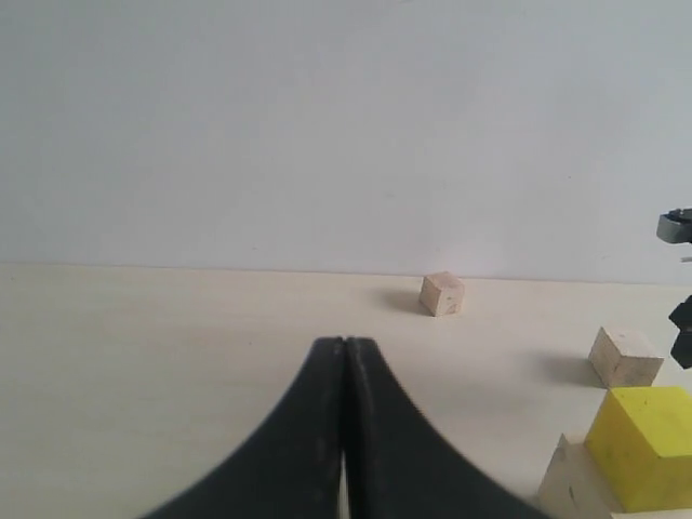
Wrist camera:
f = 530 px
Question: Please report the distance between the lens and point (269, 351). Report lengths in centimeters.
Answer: Approximately 59.5 cm

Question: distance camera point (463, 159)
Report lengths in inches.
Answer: Approximately 26.9 in

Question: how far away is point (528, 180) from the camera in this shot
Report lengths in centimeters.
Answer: Approximately 70.7 cm

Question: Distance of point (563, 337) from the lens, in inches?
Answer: Approximately 26.4 in

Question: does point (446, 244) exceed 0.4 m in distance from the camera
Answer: Yes

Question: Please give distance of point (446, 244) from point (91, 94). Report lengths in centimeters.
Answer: Approximately 48.1 cm

